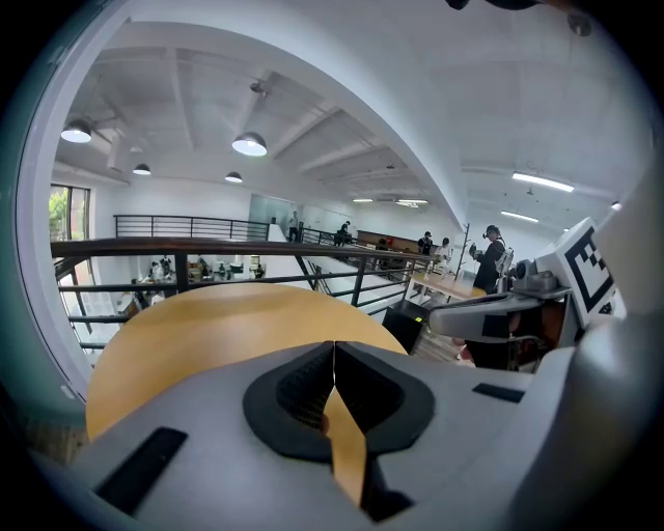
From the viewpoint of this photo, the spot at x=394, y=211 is 625 cm away.
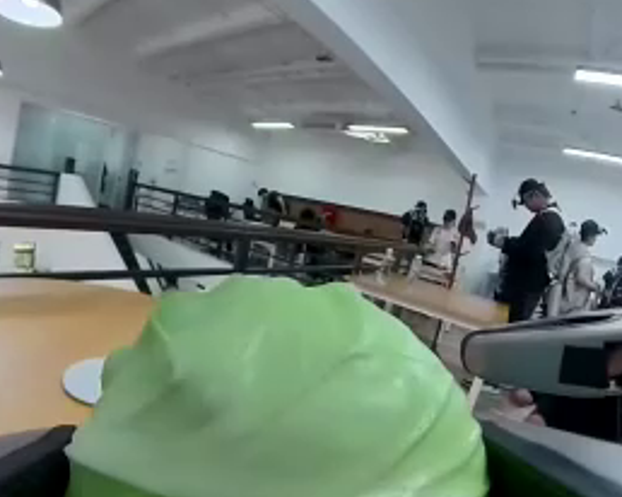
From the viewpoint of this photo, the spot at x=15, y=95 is 462 cm away.
